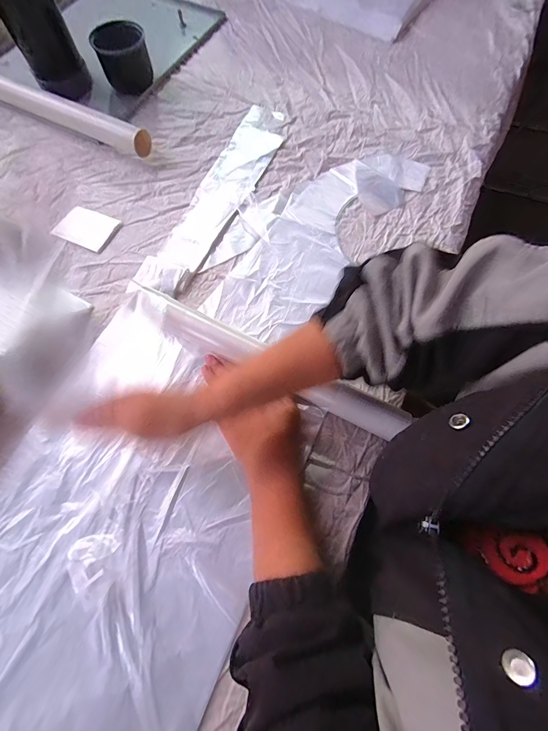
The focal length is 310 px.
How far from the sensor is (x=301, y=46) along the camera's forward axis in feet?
2.037

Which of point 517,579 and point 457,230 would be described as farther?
point 457,230

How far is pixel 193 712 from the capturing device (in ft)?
0.925

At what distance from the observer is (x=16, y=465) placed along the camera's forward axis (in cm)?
35.5

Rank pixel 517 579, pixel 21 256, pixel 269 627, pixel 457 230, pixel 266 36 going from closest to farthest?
pixel 517 579
pixel 269 627
pixel 21 256
pixel 457 230
pixel 266 36

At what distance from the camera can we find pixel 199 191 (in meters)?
0.495

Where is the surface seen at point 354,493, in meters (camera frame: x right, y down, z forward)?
(0.090, 0.144, 0.353)

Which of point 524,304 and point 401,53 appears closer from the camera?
point 524,304

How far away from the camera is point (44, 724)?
0.280 meters

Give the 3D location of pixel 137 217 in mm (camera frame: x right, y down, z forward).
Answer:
(-211, -229, 486)

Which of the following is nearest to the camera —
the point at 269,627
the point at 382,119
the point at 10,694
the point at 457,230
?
the point at 269,627

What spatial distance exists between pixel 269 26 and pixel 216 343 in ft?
2.375

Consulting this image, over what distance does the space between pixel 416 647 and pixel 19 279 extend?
1.812ft

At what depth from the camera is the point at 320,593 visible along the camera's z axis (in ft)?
0.818

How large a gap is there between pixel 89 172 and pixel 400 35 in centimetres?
65.1

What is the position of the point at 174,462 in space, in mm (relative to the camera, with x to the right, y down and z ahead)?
(-112, 109, 354)

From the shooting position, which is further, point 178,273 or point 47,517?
point 178,273

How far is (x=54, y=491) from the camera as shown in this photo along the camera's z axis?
13.60 inches

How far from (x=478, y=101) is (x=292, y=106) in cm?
33.0

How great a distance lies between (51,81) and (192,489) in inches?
29.30

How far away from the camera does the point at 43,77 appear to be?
561 millimetres

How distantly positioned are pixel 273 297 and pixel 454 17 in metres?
0.746

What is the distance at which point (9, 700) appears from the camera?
0.282 m
